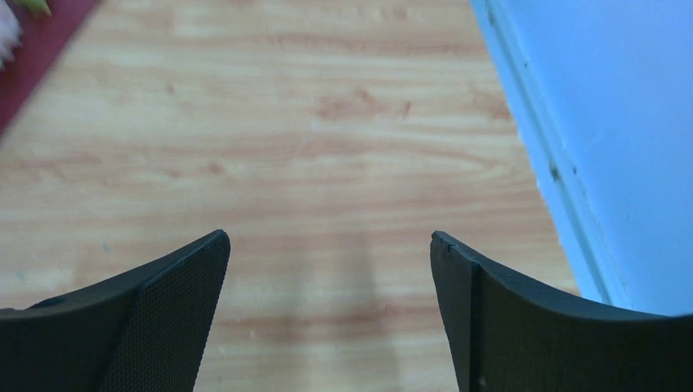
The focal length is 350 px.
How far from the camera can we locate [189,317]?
0.362 ft

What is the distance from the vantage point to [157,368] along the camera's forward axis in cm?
9.2

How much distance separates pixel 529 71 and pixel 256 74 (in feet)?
1.00

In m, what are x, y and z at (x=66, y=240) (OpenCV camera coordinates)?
(-0.176, 0.030, 0.221)

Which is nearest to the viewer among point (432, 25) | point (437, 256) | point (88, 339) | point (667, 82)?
point (88, 339)

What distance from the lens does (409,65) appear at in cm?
33.3

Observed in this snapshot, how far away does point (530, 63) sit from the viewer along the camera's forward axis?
402 millimetres

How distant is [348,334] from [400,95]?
0.675 ft

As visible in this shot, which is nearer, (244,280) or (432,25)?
(244,280)

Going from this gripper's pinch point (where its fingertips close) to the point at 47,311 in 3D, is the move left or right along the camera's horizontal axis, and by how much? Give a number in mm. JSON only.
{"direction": "left", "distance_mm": 49}

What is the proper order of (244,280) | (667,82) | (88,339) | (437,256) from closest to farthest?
(88,339)
(437,256)
(244,280)
(667,82)

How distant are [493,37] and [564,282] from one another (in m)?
0.28

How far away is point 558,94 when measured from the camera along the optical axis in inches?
14.73

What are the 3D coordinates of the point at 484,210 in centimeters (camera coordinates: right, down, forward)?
(11.0, 1.3, 27.5)

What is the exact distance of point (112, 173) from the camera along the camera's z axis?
24.5 centimetres

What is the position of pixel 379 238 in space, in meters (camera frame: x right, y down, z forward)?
(0.026, 0.032, 0.252)

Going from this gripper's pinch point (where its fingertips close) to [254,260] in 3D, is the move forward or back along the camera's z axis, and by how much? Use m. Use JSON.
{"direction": "forward", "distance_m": 0.084}

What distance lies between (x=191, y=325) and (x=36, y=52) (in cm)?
29.5

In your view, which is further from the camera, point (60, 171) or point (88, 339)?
point (60, 171)

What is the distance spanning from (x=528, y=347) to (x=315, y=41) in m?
0.32

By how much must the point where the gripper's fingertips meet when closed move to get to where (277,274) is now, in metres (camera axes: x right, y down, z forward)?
(-0.038, 0.034, 0.082)

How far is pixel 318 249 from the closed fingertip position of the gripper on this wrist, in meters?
0.10

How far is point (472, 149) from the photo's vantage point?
300 mm

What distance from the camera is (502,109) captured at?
32.5 centimetres

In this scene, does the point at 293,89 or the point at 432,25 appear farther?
the point at 432,25

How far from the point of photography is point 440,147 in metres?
0.30
